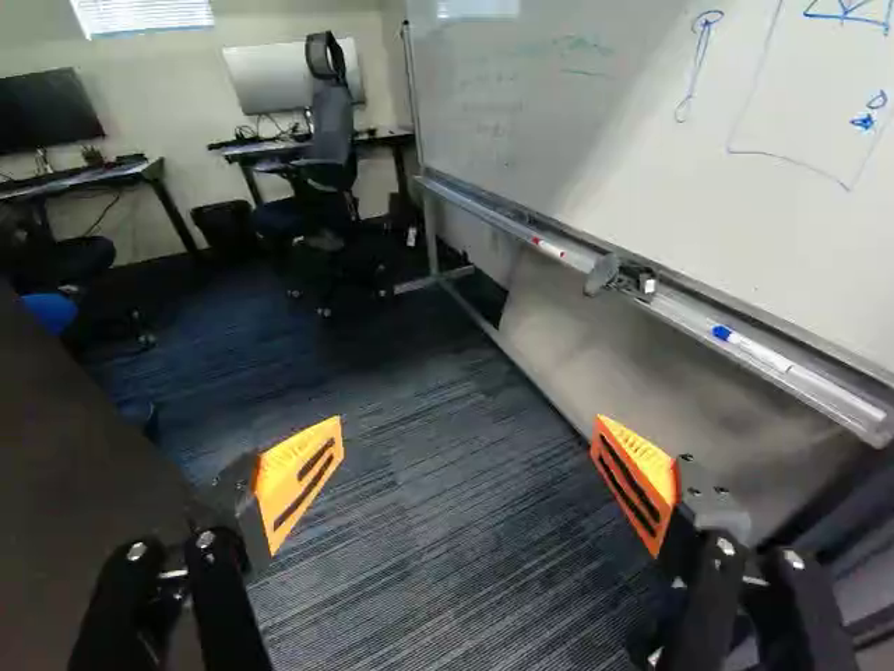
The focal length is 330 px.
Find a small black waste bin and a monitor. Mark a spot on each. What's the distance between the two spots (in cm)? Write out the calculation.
Small black waste bin: pixel (225, 222), depth ≈ 238.5 cm
Monitor: pixel (271, 77), depth ≈ 213.8 cm
Difference across the image ≈ 97.7 cm
Depth difference = 238.5 - 213.8 = 24.7 cm
Total distance = sqrt(difference across the image^2 + depth difference^2) = sqrt(97.7^2 + 24.7^2) = 100.8 cm
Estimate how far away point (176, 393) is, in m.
1.478
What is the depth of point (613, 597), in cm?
83.6
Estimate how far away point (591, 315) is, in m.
1.097
